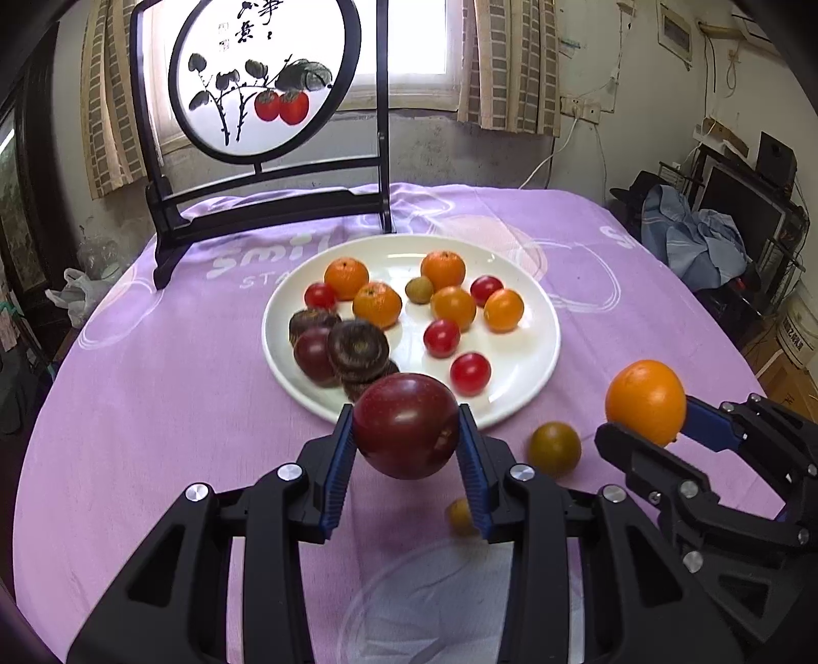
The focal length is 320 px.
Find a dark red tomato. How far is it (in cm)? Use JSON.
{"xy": [407, 424], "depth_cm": 9.4}
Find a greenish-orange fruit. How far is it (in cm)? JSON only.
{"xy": [554, 449], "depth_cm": 17.2}
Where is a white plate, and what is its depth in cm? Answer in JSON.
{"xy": [531, 358], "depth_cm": 24.4}
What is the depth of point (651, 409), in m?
0.089
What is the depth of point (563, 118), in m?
0.821
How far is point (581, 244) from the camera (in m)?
0.393
